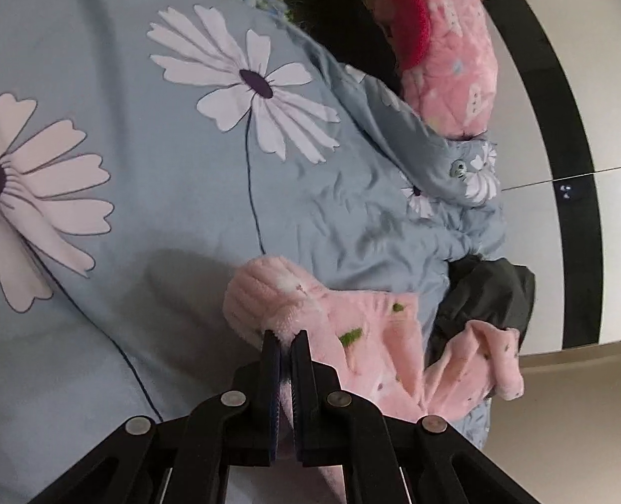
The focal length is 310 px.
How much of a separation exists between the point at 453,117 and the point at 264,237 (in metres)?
0.41

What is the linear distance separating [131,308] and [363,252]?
267 mm

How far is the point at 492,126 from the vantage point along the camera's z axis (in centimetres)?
130.5

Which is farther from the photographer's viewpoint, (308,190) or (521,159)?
(521,159)

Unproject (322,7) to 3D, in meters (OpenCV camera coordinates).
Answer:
(0.043, -0.532, 0.515)

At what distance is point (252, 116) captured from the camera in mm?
264

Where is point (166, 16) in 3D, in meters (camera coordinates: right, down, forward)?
(-0.121, -0.211, 0.191)

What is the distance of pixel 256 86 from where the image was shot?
277 millimetres

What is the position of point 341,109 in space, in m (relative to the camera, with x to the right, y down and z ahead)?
(0.049, -0.206, 0.409)

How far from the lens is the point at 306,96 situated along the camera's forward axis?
343mm

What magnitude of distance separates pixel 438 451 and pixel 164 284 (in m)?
0.17

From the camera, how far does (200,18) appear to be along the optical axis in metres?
0.22

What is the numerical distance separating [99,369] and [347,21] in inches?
27.55

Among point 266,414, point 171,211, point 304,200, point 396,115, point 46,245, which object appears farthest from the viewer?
point 396,115

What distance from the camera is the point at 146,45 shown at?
0.18 metres

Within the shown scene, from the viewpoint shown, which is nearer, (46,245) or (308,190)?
(46,245)

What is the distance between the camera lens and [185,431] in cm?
5.9

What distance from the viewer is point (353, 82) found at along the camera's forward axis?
0.40 meters

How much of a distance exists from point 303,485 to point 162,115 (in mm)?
342

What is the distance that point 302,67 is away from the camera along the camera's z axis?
13.44 inches

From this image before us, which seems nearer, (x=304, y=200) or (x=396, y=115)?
(x=304, y=200)

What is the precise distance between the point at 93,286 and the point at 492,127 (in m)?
1.72

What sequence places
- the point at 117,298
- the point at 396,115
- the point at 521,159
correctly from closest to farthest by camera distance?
the point at 117,298
the point at 396,115
the point at 521,159
